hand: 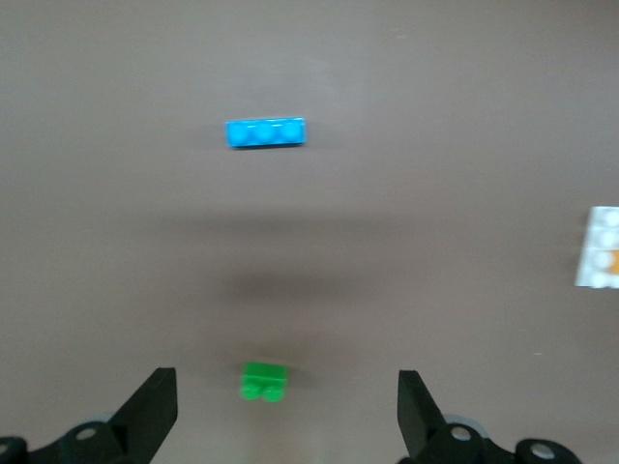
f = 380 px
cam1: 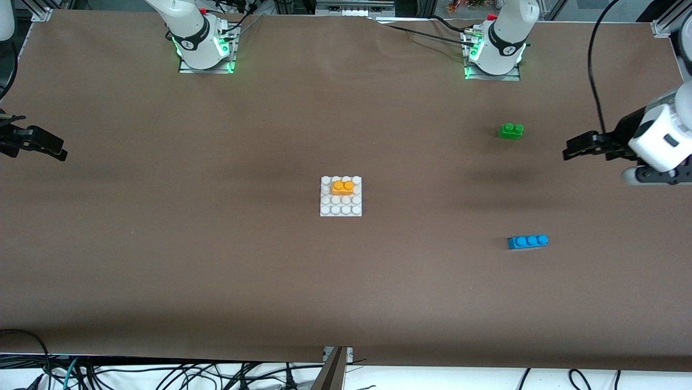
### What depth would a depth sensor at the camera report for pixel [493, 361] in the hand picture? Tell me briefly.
Around 61.0 cm.

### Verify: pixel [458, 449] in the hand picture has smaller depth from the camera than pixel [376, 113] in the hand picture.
yep

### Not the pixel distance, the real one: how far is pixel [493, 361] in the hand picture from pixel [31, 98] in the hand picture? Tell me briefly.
approx 77.2 cm

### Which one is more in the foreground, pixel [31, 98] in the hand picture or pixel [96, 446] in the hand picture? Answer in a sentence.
Pixel [96, 446] in the hand picture is nearer the lens.

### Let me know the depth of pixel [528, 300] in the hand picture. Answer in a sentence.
It's about 58.7 cm away.

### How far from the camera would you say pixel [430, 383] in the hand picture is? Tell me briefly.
Somewhere near 61.4 cm.

